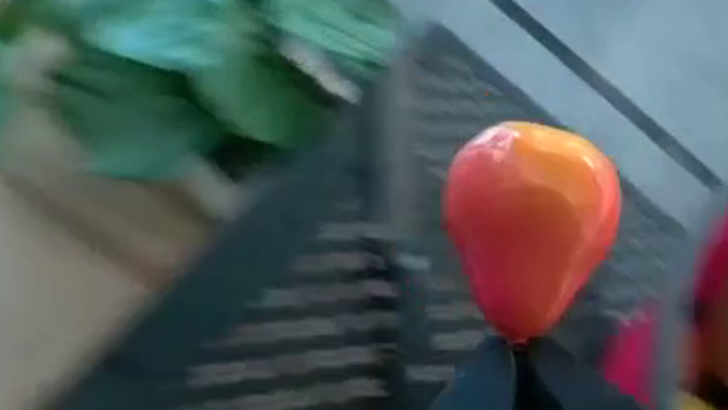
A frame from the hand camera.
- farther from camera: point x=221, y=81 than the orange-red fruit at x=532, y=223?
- Yep
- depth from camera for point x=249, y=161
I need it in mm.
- 285 mm
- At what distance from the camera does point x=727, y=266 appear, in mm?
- 188 mm
